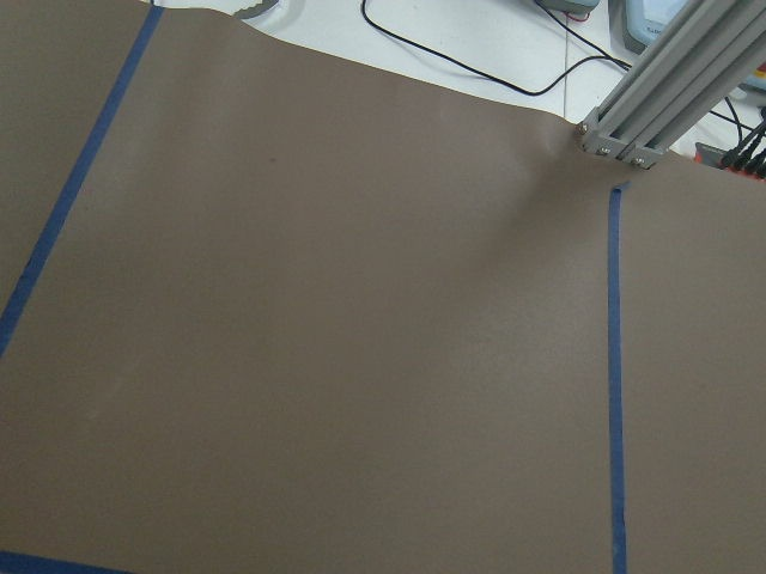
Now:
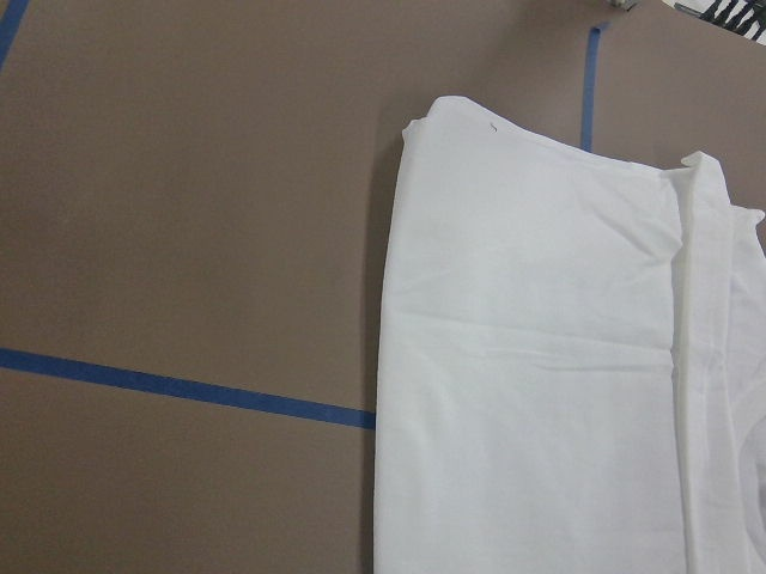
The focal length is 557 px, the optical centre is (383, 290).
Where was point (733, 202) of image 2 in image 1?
out of view
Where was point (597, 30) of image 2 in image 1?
[618, 190]
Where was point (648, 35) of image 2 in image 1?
[670, 191]
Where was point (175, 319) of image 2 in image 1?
[191, 524]
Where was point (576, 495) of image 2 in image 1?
out of view
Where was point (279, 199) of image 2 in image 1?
[301, 386]
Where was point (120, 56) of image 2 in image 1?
[153, 250]
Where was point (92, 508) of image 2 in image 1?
out of view
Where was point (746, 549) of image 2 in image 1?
out of view
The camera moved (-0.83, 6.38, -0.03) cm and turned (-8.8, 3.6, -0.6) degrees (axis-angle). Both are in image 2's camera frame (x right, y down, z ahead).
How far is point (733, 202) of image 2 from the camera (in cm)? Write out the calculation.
Same point in image 1: out of view, so can't triangulate
Estimated depth ≈ 46.0 cm
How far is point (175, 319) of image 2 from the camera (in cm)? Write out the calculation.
Same point in image 1: (191, 524)
Lens distortion: small
Without the rotation = (191, 524) rotated by (8.8, -3.6, 0.6) degrees = (160, 431)
Disparity in y = 431 - 319 = 112 px
Pixels from centre = 431 - 290 = 141 px
Depth = (focal length × move down - pixels from centre × move ahead) / disparity = (557 × 6.38 - 141 × (-0.03)) / 112 = (3553.66 - (-4.23)) / 112 = 3557.89 / 112 = 31.8 cm
